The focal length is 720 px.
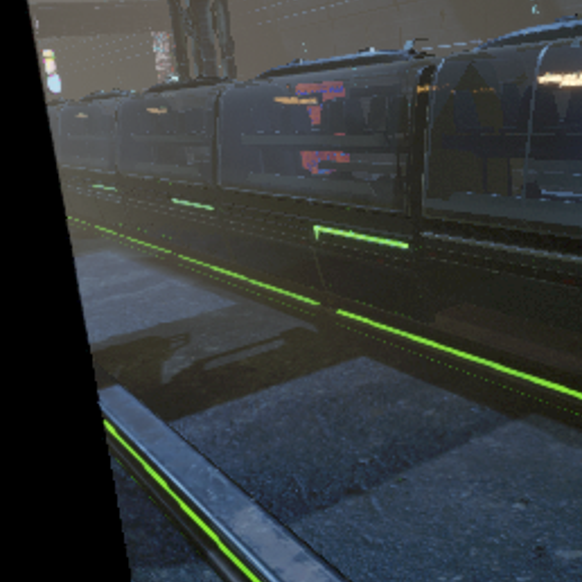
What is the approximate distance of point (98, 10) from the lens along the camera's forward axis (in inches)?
2096

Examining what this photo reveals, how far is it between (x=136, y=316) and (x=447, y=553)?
13.1 meters

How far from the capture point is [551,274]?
10913mm

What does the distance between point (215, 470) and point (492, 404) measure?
17.6 ft

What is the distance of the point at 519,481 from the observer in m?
10.4

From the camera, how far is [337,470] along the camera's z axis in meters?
11.2

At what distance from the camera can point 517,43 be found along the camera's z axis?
11726mm

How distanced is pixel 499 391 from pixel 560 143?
193 inches

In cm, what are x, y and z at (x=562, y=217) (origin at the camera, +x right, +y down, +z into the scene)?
(391, -107, 1031)

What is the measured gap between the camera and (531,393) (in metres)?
12.9

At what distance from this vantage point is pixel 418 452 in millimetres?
11503

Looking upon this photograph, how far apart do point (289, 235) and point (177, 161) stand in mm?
10706

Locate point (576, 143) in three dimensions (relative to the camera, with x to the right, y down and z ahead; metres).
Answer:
(4.11, -2.13, 10.28)

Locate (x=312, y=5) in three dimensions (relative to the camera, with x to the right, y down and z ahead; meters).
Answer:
(1.35, -17.37, 43.31)

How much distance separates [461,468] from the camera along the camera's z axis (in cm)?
1092

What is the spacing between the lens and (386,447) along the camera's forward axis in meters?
11.7
